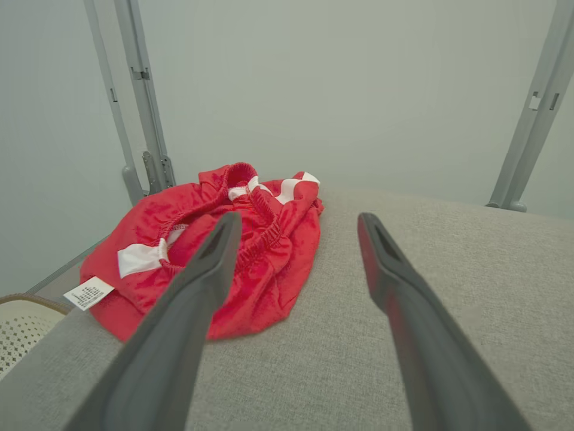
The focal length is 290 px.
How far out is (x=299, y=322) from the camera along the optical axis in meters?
0.260

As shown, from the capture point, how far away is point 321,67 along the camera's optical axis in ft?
2.252

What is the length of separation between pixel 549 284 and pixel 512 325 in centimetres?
8.4

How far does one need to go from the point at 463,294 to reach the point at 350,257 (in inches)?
4.49

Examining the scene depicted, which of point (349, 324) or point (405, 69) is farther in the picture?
point (405, 69)

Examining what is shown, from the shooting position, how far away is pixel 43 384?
0.229 meters

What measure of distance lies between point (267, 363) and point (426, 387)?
197 millimetres

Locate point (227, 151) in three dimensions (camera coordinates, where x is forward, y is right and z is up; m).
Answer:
(0.889, -0.180, 0.195)

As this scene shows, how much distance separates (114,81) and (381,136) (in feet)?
2.365

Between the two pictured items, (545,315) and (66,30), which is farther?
(66,30)

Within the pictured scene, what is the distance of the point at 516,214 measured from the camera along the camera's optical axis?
422mm

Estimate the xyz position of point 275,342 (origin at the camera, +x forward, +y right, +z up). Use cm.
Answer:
(24.6, -0.9, -10.6)

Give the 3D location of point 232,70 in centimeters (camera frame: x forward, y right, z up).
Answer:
(75.7, -14.1, 38.3)

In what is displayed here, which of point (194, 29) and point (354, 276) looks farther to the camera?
point (194, 29)

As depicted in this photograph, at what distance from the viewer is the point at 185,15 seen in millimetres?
724

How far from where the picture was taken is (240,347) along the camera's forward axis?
0.243 m

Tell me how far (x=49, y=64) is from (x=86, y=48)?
4.15 inches

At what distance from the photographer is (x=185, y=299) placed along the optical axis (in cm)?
7.2

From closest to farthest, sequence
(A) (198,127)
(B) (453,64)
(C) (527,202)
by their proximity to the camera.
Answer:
(B) (453,64)
(C) (527,202)
(A) (198,127)

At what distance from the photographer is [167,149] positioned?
963mm

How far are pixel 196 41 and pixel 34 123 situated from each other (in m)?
0.423

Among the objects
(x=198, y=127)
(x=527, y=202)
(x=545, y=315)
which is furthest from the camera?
(x=198, y=127)

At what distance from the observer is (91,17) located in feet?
2.183
